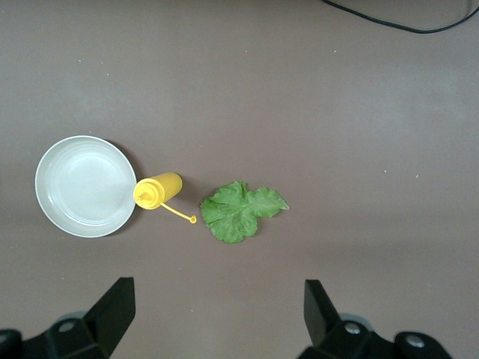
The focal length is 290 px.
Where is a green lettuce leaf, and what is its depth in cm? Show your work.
Pixel: (240, 211)
Edges: (210, 231), (267, 188)
Size in the image = √((267 − 210)² + (231 − 188)²) = 71 px
Actual size ≈ 14.0 cm
Distance from the camera = focal length × actual size ÷ size in the image = 290 × 14.0 ÷ 71 = 57.2 cm
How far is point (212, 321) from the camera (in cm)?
60.8
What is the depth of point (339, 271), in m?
0.588
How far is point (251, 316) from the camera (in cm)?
60.5
